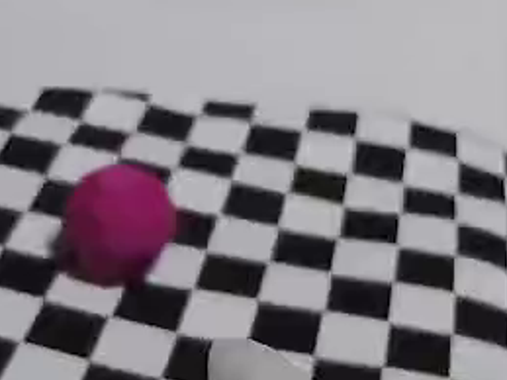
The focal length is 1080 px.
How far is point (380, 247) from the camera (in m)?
0.34
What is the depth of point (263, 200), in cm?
36.2
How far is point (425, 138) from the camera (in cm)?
39.6
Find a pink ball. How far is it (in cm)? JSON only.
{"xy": [118, 214], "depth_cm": 30.9}
